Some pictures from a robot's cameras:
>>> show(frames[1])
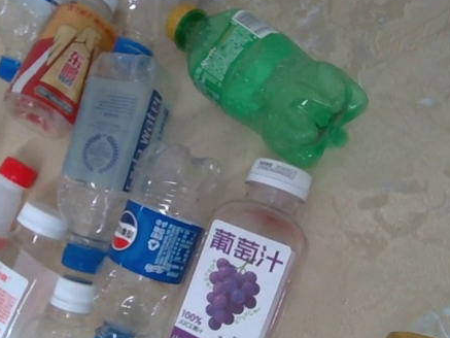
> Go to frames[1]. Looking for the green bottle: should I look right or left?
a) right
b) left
a
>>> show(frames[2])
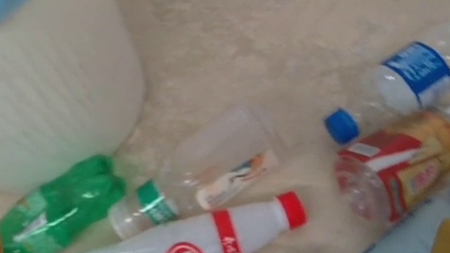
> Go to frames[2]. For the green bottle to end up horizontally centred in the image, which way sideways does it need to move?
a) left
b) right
b
